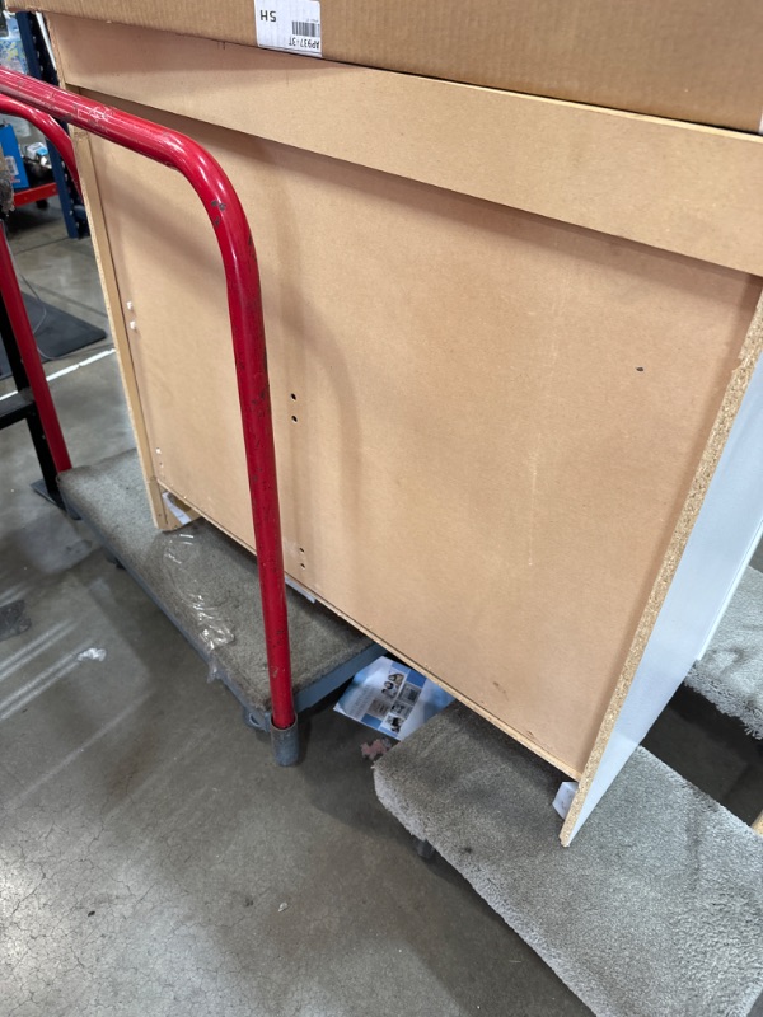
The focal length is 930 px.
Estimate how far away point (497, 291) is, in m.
0.921
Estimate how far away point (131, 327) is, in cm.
138.6
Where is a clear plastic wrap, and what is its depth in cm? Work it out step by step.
Pixel: (196, 594)
Edges: (174, 533), (219, 675)
Size in pixels = sqrt((219 - 174)^2 + (675 - 533)^2) = 149 px
Physical size ≈ 23.9 cm
Depth = focal length * physical size / size in pixels = 930 * 23.9 / 149 = 149.2 cm
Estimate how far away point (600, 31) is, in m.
0.773
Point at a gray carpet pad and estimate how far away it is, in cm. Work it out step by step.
Pixel: (207, 586)
Edges: (62, 474), (345, 678)
Size in pixels = sqrt((345 - 62)^2 + (678 - 474)^2) = 349 px
Physical size ≈ 55.9 cm
Depth = focal length * physical size / size in pixels = 930 * 55.9 / 349 = 149.0 cm
